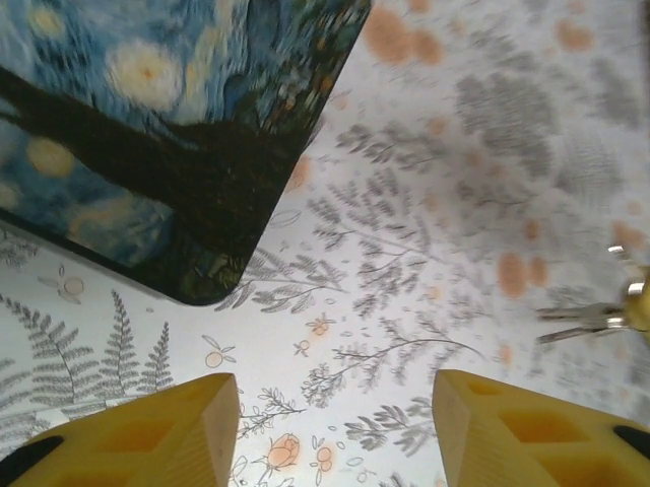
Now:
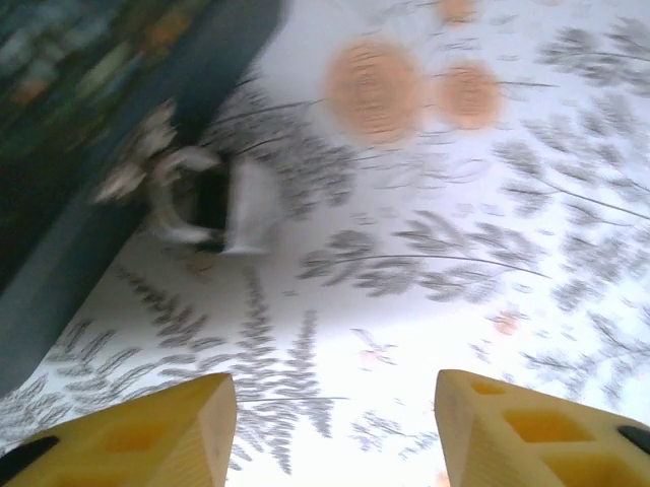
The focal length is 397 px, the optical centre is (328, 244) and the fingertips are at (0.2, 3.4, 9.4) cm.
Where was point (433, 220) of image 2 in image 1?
[261, 253]
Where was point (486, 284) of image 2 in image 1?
[302, 299]
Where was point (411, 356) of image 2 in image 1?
[248, 355]
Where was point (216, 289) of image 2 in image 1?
[87, 309]
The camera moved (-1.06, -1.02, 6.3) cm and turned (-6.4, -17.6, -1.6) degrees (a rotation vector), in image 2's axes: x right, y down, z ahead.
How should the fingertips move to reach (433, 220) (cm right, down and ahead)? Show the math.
Same point in image 1: (261, 253)
Lens distortion: small
Without the rotation = (261, 253) rotated by (6.4, 17.6, 1.6) degrees = (384, 208)
Shift in x = 384 − 433 = -49 px
Pixels from centre = 384 − 328 = 56 px
Depth = (focal length × move right − pixels from centre × move ahead) ÷ shift = (397 × (-1.06) − 56 × 6.3) ÷ (-49) = (-420.82 − 352.8) ÷ (-49) = -773.62 ÷ (-49) = 15.8 cm
Right of the camera = (x − centre x) × depth ÷ focal length = (433 − 328) × 15.8 ÷ 397 = 4.2 cm
Down from the camera = (y − centre y) × depth ÷ focal length = (220 − 244) × 15.8 ÷ 397 = -1.0 cm
Offset = (right, down, depth) − fingertips = (4.2, -1.0, 15.8) − (0.2, 3.4, 9.4) = (4.0, -4.4, 6.4) cm
Between the fingers? no
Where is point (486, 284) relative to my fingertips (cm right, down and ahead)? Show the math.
Same point in image 1: (302, 299)
Lens distortion: small
Without the rotation = (302, 299) rotated by (6.4, 17.6, 1.6) degrees = (425, 256)
Shift in x = 425 − 486 = -61 px
Pixels from centre = 425 − 328 = 97 px
Depth = (focal length × move right − pixels from centre × move ahead) ÷ shift = (397 × (-1.06) − 97 × 6.3) ÷ (-61) = (-420.82 − 611.1) ÷ (-61) = -1031.92 ÷ (-61) = 16.9 cm
Right of the camera = (x − centre x) × depth ÷ focal length = (486 − 328) × 16.9 ÷ 397 = 6.7 cm
Down from the camera = (y − centre y) × depth ÷ focal length = (284 − 244) × 16.9 ÷ 397 = 1.7 cm
Offset = (right, down, depth) − fingertips = (6.7, 1.7, 16.9) − (0.2, 3.4, 9.4) = (6.5, -1.7, 7.5) cm
Between the fingers? no
